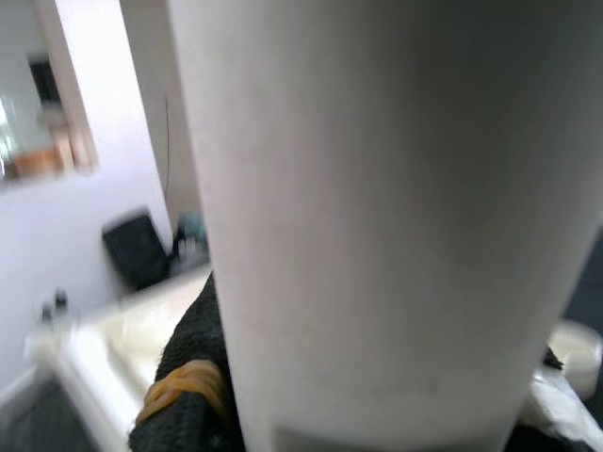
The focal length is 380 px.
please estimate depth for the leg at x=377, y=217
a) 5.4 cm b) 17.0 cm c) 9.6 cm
a

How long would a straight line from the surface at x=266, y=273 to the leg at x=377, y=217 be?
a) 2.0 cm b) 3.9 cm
a

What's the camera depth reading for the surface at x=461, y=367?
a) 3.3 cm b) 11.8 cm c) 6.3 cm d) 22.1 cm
c

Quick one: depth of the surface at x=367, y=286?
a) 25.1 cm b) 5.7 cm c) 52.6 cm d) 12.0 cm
b

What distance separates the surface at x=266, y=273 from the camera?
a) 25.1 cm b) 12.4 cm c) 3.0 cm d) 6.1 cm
d

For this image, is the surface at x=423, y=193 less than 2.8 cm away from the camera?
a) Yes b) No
b

